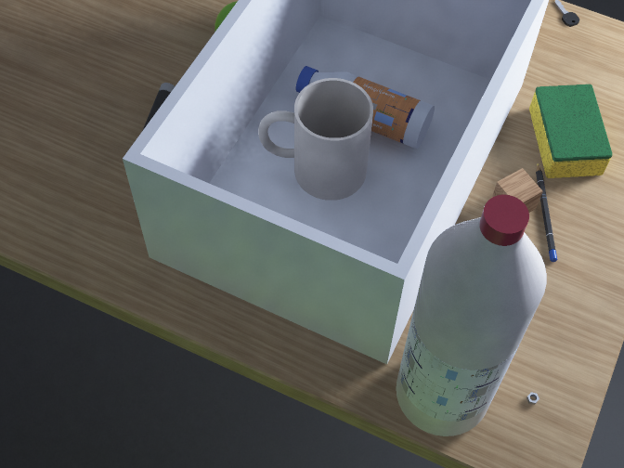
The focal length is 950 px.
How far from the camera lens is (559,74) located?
1082 mm

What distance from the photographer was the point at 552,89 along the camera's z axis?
1.022 m

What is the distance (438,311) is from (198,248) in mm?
285

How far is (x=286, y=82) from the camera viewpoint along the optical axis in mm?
1066

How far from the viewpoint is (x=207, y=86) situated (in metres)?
0.887

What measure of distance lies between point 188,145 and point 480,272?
0.364 meters

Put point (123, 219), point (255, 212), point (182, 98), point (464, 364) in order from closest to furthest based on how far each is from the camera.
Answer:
point (464, 364) → point (255, 212) → point (182, 98) → point (123, 219)

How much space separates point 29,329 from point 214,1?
979 mm

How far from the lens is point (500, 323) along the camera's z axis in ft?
2.165

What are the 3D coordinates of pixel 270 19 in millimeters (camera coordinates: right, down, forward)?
(-42, -219, 971)

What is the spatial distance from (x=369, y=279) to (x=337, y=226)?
200 millimetres

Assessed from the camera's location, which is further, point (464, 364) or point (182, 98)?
point (182, 98)

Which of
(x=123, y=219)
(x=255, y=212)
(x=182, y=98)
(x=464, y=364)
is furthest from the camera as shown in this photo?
(x=123, y=219)

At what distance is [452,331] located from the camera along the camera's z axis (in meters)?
0.684

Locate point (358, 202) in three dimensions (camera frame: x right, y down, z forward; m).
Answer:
(0.049, -0.032, 0.985)

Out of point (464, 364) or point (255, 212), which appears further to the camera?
point (255, 212)

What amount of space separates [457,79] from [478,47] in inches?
1.85

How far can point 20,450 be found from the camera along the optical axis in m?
1.749

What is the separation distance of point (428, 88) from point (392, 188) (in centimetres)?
14.3

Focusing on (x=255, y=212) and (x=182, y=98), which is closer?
(x=255, y=212)

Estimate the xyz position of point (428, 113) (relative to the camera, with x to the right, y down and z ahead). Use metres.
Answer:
(0.122, -0.125, 0.988)

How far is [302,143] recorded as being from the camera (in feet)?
3.037

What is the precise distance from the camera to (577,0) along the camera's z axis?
2353 millimetres
